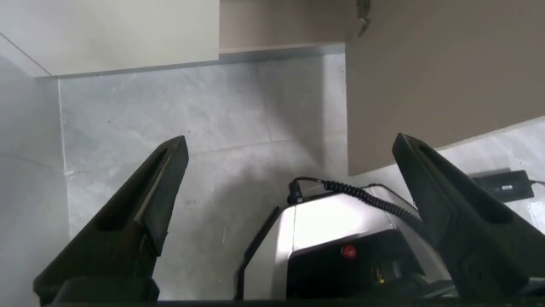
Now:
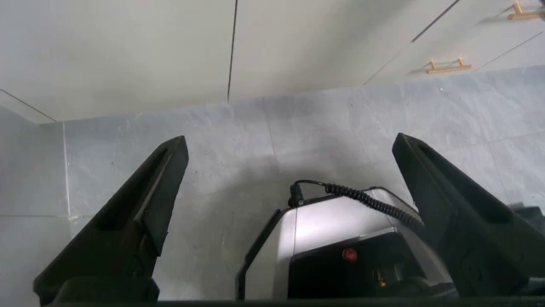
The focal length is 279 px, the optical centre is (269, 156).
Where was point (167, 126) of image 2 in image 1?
[161, 88]
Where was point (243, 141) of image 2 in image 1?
[236, 104]
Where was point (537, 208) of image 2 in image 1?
[523, 172]
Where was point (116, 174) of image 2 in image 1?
[111, 132]
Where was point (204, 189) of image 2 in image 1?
[197, 148]
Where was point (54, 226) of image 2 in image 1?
[51, 177]
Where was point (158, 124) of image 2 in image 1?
[152, 85]
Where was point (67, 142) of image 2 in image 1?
[63, 101]
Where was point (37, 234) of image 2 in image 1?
[34, 180]
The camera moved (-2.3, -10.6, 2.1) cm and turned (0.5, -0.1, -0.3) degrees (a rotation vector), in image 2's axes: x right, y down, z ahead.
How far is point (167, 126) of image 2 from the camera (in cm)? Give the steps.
Same point in image 1: (161, 88)
Lens distortion: small
With the camera's turn undone = (161, 88) rotated by (-0.5, 0.1, 0.3) degrees = (162, 90)
Disparity in y = 90 - 126 = -36 px
Pixels from centre = 90 - 156 = -66 px
Depth = (focal length × move down - pixels from centre × move ahead) / disparity = (279 × (-10.6) - (-66) × 2.1) / (-36) = (-2957.4 - (-138.6)) / (-36) = -2818.8 / (-36) = 78.3 cm
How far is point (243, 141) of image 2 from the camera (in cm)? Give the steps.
Same point in image 1: (236, 104)
Lens distortion: small
With the camera's turn undone = (236, 104) rotated by (-0.5, 0.1, 0.3) degrees = (237, 106)
Disparity in y = 106 - 141 = -35 px
Pixels from centre = 106 - 156 = -50 px
Depth = (focal length × move down - pixels from centre × move ahead) / disparity = (279 × (-10.6) - (-50) × 2.1) / (-35) = (-2957.4 - (-105)) / (-35) = -2852.4 / (-35) = 81.5 cm
